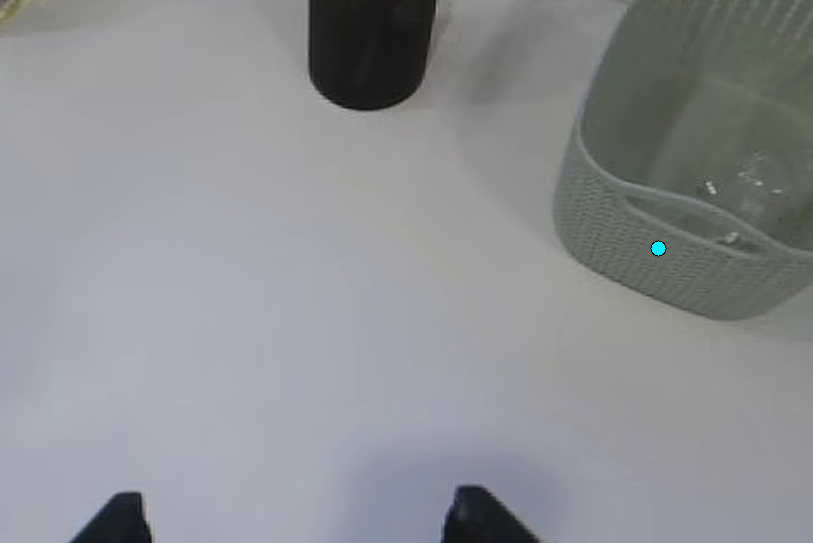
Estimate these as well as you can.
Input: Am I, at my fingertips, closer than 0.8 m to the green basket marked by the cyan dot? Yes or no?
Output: Yes
